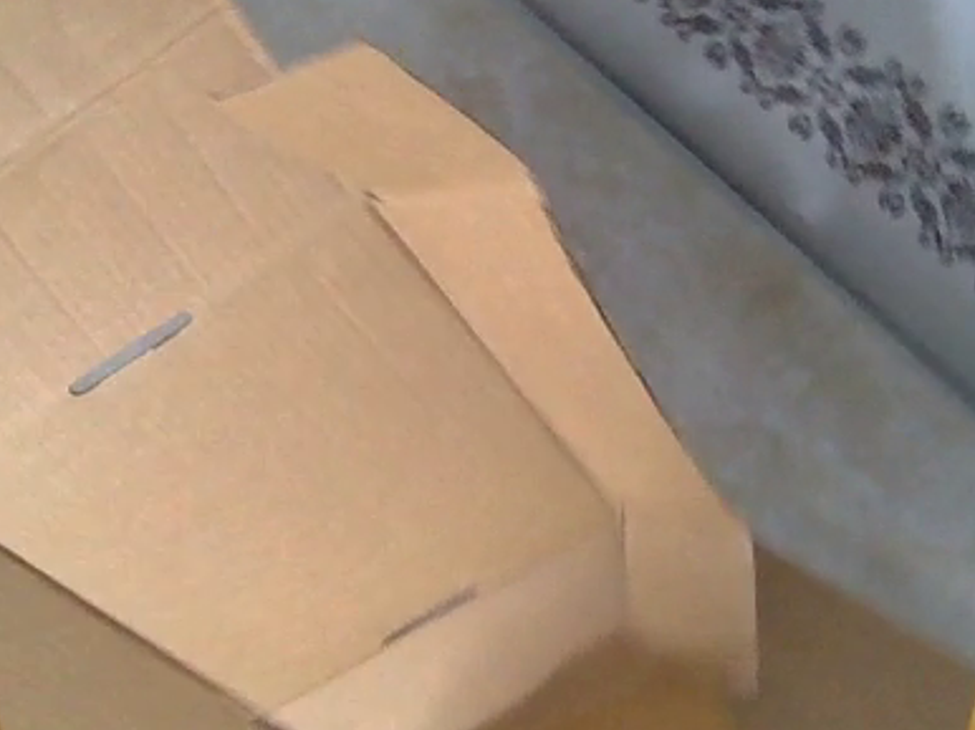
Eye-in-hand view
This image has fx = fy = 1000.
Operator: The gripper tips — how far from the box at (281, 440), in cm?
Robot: 19.7
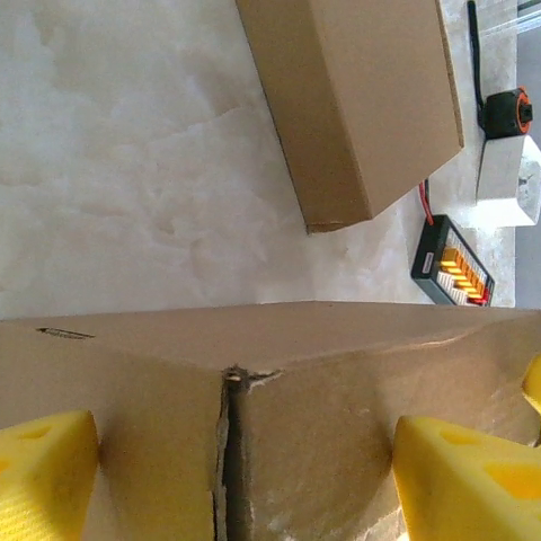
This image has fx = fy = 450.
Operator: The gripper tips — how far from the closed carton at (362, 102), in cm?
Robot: 22.5
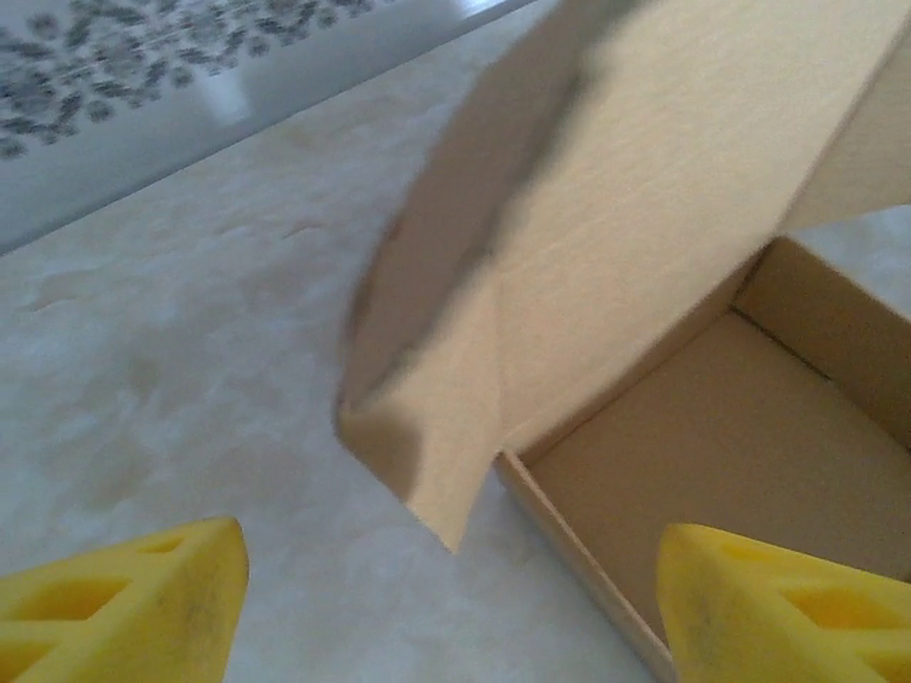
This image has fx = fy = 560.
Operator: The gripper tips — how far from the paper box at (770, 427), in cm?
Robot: 21.3
